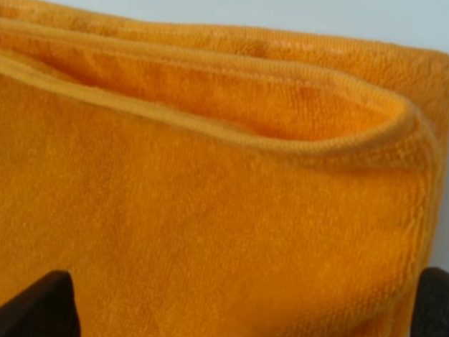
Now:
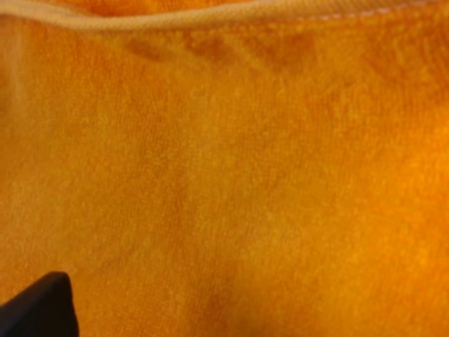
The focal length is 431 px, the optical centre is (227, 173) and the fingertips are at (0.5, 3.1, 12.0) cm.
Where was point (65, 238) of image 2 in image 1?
[3, 254]
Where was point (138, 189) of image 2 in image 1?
[80, 213]
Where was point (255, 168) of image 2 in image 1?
[189, 201]
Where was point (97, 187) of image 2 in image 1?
[39, 210]
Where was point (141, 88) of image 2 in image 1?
[89, 128]
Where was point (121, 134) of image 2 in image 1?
[67, 165]
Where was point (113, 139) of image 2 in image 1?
[59, 169]
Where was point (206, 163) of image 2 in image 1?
[145, 195]
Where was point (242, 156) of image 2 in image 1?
[177, 191]
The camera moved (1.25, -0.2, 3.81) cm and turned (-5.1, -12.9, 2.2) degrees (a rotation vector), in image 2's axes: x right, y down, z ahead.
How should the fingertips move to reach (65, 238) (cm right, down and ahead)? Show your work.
Same point in image 1: (3, 254)
Lens distortion: small
Corrected for the turn = (3, 254) rotated by (5.1, 12.9, -2.2) degrees = (119, 216)
Shift in x = 119 - 65 = 54 px
Pixels from centre = 119 - 227 = -108 px
Depth = (focal length * move right - pixels from centre * move ahead) / shift = (431 * 1.25 - (-108) * 3.81) / 54 = (538.75 - (-411.48)) / 54 = 950.23 / 54 = 17.6 cm
Right of the camera = (x - centre x) * depth / focal length = (65 - 227) * 17.6 / 431 = -6.6 cm
Down from the camera = (y - centre y) * depth / focal length = (238 - 173) * 17.6 / 431 = 2.7 cm
Offset = (right, down, depth) - fingertips = (-6.6, 2.7, 17.6) - (0.5, 3.1, 12.0) = (-7.1, -0.4, 5.6) cm
Is that point where the fingertips would close? no
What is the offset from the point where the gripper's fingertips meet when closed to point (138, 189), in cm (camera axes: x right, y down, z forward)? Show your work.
Same point in image 1: (80, 213)
Lens distortion: small
Corrected for the turn = (80, 213) rotated by (5.1, 12.9, -2.2) degrees = (183, 177)
Shift in x = 183 - 138 = 45 px
Pixels from centre = 183 - 227 = -44 px
Depth = (focal length * move right - pixels from centre * move ahead) / shift = (431 * 1.25 - (-44) * 3.81) / 45 = (538.75 - (-167.64)) / 45 = 706.39 / 45 = 15.7 cm
Right of the camera = (x - centre x) * depth / focal length = (138 - 227) * 15.7 / 431 = -3.2 cm
Down from the camera = (y - centre y) * depth / focal length = (189 - 173) * 15.7 / 431 = 0.6 cm
Offset = (right, down, depth) - fingertips = (-3.2, 0.6, 15.7) - (0.5, 3.1, 12.0) = (-3.7, -2.5, 3.7) cm
Is that point where the fingertips would close? no
